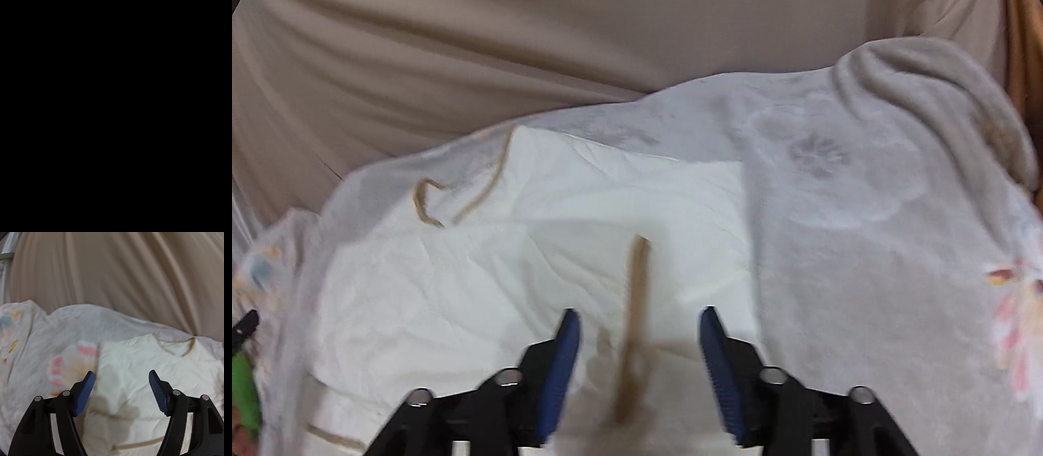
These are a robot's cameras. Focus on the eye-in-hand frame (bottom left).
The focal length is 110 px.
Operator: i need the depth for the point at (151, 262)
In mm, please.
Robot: 259 mm
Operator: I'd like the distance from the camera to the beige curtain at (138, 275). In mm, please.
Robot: 309 mm
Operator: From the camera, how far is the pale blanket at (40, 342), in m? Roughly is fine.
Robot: 0.32 m
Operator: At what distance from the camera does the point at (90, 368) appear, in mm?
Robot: 291 mm
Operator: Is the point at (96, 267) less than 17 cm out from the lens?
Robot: no
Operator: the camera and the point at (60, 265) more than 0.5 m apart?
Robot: no
